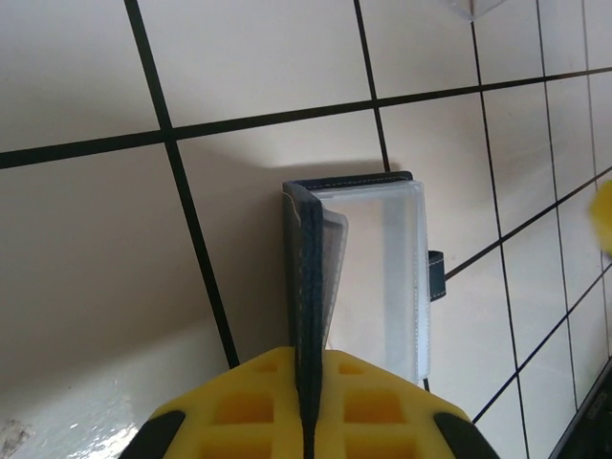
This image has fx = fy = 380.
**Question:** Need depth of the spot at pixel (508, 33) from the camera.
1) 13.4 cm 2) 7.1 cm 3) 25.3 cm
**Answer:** 3) 25.3 cm

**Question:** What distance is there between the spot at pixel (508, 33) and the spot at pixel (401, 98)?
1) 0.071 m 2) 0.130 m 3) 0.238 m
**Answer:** 2) 0.130 m

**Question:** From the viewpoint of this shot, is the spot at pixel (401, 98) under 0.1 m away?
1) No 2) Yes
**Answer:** 1) No

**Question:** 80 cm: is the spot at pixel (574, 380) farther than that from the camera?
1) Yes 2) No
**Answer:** 2) No

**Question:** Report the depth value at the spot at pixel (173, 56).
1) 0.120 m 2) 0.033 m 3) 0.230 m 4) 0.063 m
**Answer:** 1) 0.120 m

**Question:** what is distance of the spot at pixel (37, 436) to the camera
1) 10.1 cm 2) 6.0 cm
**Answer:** 1) 10.1 cm

